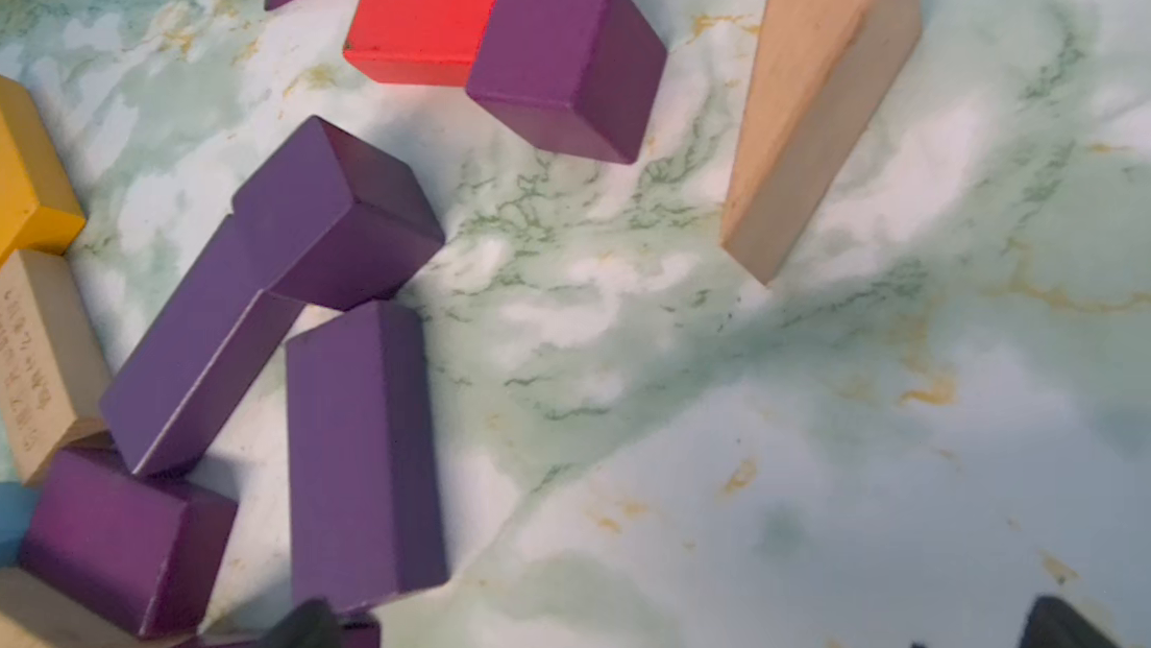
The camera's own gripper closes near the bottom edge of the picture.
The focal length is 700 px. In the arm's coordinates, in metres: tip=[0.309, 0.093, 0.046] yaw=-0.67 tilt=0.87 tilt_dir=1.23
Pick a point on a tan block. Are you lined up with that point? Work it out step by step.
Tan block: at (42, 351)
Spot straight below the gripper: (737, 608)
Offset right in the picture: about -0.202 m
Offset up in the picture: about 0.054 m
Picture right, in the arm's axes = (cos(yaw), sin(yaw)) = (cos(-0.67), sin(-0.67)) = (0.784, -0.621)
Picture up, in the arm's axes = (-sin(yaw), cos(yaw)) = (0.621, 0.784)
Move = offset right * picture right + offset up * picture up = -0.202 * (0.784, -0.621) + 0.054 * (0.621, 0.784) = (-0.125, 0.168) m
New position = tip + move = (0.309, 0.093) + (-0.125, 0.168) = (0.184, 0.261) m
Length of the move = sqrt((-0.125)^2 + 0.168^2) = 0.209 m
Lined up (within 0.02 m)? 0.209 >= 0.02, so no
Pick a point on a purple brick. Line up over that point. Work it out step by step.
Purple brick: at (570, 55)
Spot straight below the gripper: (737, 608)
Offset right in the picture: about -0.023 m
Offset up in the picture: about 0.095 m
Picture right, in the arm's axes = (cos(yaw), sin(yaw)) = (cos(-0.67), sin(-0.67)) = (0.784, -0.621)
Picture up, in the arm's axes = (-sin(yaw), cos(yaw)) = (0.621, 0.784)
Move = offset right * picture right + offset up * picture up = -0.023 * (0.784, -0.621) + 0.095 * (0.621, 0.784) = (0.041, 0.089) m
New position = tip + move = (0.309, 0.093) + (0.041, 0.089) = (0.350, 0.182) m
Length of the move = sqrt(0.041^2 + 0.089^2) = 0.098 m
Lined up already (within 0.02 m)? 0.098 >= 0.02, so no
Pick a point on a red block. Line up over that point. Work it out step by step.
Red block: at (424, 3)
Spot straight below the gripper: (737, 608)
Offset right in the picture: about -0.075 m
Offset up in the picture: about 0.130 m
Picture right, in the arm's axes = (cos(yaw), sin(yaw)) = (cos(-0.67), sin(-0.67)) = (0.784, -0.621)
Picture up, in the arm's axes = (-sin(yaw), cos(yaw)) = (0.621, 0.784)
Move = offset right * picture right + offset up * picture up = -0.075 * (0.784, -0.621) + 0.130 * (0.621, 0.784) = (0.022, 0.148) m
New position = tip + move = (0.309, 0.093) + (0.022, 0.148) = (0.331, 0.241) m
Length of the move = sqrt(0.022^2 + 0.148^2) = 0.150 m
Lined up already (within 0.02 m)? 0.150 >= 0.02, so no
